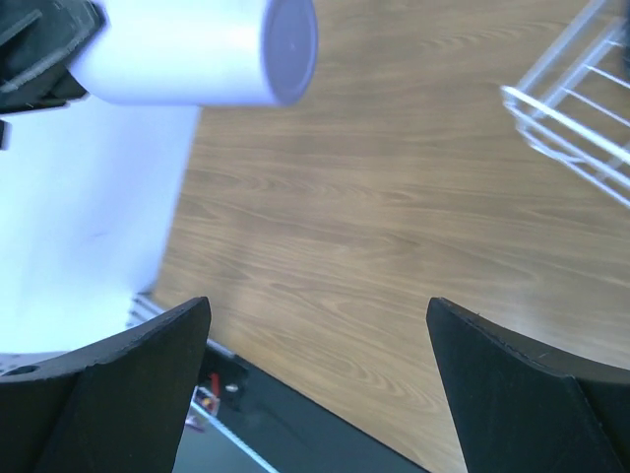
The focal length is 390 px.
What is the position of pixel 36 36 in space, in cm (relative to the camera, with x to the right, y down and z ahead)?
(-14.6, -10.6, 19.4)

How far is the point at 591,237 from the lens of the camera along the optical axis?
1.235 ft

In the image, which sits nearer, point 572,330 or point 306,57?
point 306,57

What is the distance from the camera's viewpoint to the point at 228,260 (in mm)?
704

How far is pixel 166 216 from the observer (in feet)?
2.962

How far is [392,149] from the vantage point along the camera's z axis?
527 millimetres

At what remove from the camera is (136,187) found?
83.4cm

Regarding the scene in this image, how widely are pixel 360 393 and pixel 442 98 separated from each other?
400mm

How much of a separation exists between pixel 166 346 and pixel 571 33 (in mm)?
508

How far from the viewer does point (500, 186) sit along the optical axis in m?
0.434

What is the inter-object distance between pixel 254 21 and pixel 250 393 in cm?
57.6

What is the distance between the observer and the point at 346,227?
55.6 cm

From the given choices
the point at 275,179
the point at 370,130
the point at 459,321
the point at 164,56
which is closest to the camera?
the point at 459,321

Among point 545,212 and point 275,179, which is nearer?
point 545,212

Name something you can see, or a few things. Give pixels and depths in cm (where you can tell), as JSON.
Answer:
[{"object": "tumbler", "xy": [197, 50], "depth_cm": 17.8}, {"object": "rack", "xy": [575, 112]}]

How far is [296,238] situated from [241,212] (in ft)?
0.483

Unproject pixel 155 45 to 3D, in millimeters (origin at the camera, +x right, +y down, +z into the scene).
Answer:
(-80, -96, 183)

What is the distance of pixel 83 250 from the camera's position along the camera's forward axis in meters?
0.781
